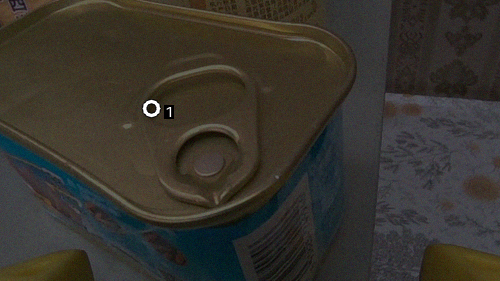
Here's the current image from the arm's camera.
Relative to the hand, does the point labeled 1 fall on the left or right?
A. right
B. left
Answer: B
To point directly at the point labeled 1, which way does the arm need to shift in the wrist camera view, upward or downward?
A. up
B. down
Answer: A
